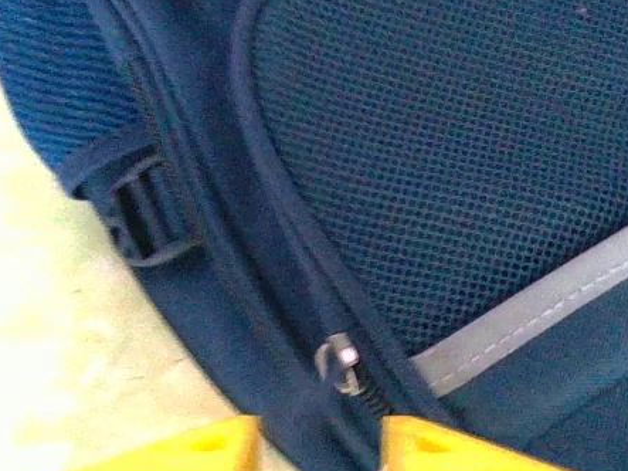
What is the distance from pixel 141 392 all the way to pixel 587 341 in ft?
0.506

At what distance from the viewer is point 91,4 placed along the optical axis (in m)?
0.156

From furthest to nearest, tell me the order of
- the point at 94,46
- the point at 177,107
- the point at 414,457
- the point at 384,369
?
the point at 94,46
the point at 177,107
the point at 384,369
the point at 414,457

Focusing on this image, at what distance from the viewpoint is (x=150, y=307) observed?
0.212 metres

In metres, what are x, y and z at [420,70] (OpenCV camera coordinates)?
(0.025, -0.039, 0.132)

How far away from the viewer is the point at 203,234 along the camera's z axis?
0.143 meters

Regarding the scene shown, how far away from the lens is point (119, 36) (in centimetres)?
15.1

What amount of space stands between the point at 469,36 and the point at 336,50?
0.109 feet

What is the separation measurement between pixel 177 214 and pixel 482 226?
90 millimetres

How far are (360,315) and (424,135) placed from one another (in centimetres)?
4.4

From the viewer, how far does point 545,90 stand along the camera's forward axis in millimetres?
135

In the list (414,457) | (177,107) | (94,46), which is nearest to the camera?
(414,457)

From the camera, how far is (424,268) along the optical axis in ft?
0.414

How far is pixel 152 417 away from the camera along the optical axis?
0.676 feet

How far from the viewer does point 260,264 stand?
5.54 inches

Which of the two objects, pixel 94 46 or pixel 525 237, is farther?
pixel 94 46

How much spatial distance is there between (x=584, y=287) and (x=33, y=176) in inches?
7.68

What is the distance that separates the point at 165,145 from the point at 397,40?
0.065 m

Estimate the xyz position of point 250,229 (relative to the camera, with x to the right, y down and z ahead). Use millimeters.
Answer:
(-16, -2, 141)

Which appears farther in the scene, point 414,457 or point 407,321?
point 407,321

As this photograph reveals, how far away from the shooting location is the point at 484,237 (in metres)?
0.129

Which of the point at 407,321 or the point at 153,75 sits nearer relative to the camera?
the point at 407,321

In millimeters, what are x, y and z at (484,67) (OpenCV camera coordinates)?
(41, -40, 134)
